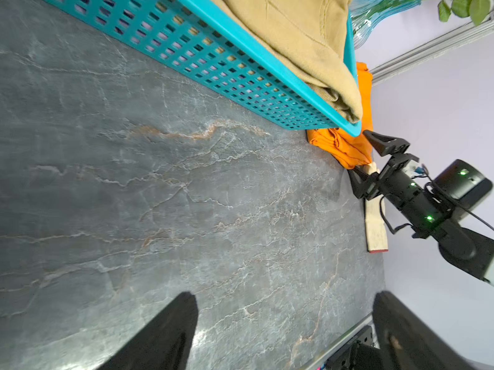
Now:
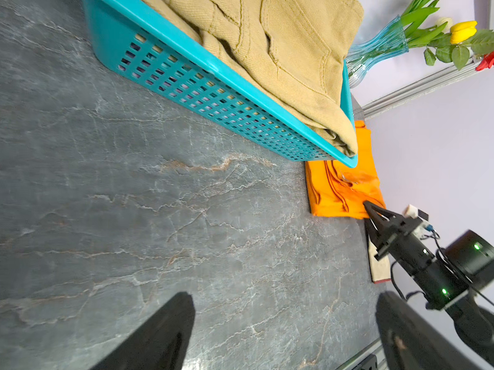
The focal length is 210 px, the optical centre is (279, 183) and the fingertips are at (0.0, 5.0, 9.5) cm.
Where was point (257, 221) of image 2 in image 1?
[248, 197]
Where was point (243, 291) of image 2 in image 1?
[234, 272]
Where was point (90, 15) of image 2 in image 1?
out of view
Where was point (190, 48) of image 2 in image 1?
out of view
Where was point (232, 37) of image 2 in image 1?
out of view
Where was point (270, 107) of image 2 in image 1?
[259, 54]
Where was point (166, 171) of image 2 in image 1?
[135, 138]
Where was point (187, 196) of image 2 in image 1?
[163, 168]
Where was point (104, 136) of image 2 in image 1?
[44, 91]
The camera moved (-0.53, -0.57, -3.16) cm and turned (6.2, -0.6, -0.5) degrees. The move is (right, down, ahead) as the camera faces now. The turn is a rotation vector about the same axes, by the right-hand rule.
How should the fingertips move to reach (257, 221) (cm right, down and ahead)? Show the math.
Same point in image 1: (248, 197)
Lens distortion: small
With the camera's turn undone = (248, 197) rotated by (-6.2, 0.6, 0.5) degrees = (250, 220)
Parallax in x = 250 - 257 = -7 px, too small to triangulate
Estimated depth ~ 29.1 cm
Right of the camera ~ -3.1 cm
Down from the camera ~ 4.9 cm
Offset = (right, down, depth) - fingertips = (-3.1, 4.9, 29.1) - (0.0, 5.0, 9.5) = (-3.1, -0.1, 19.6) cm
Between the fingers? no
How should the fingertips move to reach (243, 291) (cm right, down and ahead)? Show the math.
Same point in image 1: (234, 272)
Lens distortion: small
With the camera's turn undone = (234, 272) rotated by (-6.2, 0.6, 0.5) degrees = (233, 300)
Parallax in x = 233 - 243 = -10 px
Pixels from centre = 233 - 279 = -46 px
Depth = (focal length * move right - pixels from centre * move ahead) / parallax = (210 * (-0.53) - (-46) * (-3.16)) / (-10) = (-111.3 - 145.36) / (-10) = -256.66 / (-10) = 25.7 cm
Right of the camera ~ -4.4 cm
Down from the camera ~ 12.4 cm
Offset = (right, down, depth) - fingertips = (-4.4, 12.4, 25.7) - (0.0, 5.0, 9.5) = (-4.4, 7.4, 16.2) cm
Between the fingers? no
